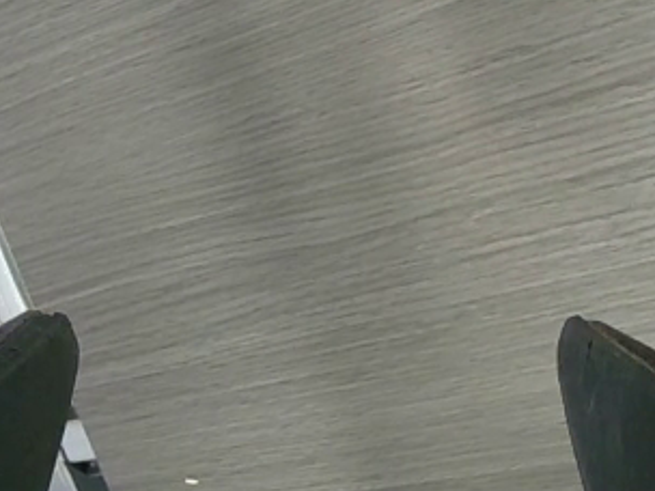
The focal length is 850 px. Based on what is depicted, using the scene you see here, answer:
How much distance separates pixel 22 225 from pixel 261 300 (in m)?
0.112

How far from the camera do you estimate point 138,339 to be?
356mm

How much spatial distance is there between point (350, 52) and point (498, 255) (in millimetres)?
85

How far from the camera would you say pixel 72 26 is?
0.320 metres

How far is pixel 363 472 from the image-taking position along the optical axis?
33.7 centimetres

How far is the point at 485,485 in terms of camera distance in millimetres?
319

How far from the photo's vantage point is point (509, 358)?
0.982 ft

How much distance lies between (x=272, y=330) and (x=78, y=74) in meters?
0.124

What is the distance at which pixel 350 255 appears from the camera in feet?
1.013

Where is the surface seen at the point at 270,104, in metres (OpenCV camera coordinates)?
(-0.020, -0.050, 0.301)

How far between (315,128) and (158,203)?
0.074 meters

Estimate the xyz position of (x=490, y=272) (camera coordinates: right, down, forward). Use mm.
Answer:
(56, 9, 292)

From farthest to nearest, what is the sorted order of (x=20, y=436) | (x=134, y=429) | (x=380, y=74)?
(x=134, y=429)
(x=380, y=74)
(x=20, y=436)

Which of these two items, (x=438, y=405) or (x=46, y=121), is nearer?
(x=438, y=405)

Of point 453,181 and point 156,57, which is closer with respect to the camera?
point 453,181

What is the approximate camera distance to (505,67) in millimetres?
268

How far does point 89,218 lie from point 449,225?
149 millimetres

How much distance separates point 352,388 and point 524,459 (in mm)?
69

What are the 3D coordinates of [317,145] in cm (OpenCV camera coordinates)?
(-0.3, -3.6, 29.9)

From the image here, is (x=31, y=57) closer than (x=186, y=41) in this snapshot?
No

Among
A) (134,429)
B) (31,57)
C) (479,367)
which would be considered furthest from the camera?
(134,429)

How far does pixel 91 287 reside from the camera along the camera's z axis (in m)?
0.356

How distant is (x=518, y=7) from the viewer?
0.857 ft
